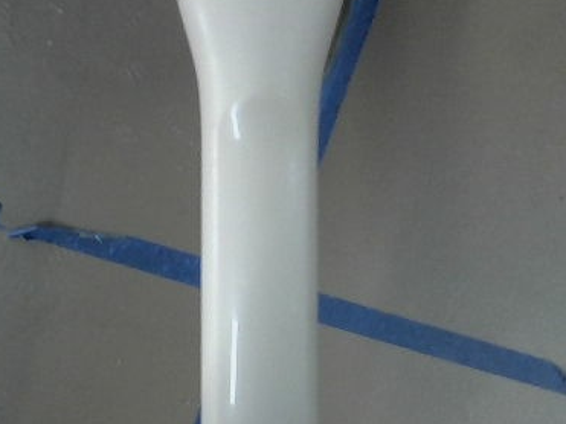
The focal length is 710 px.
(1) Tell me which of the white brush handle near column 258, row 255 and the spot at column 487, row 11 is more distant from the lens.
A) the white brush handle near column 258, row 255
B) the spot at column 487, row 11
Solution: B
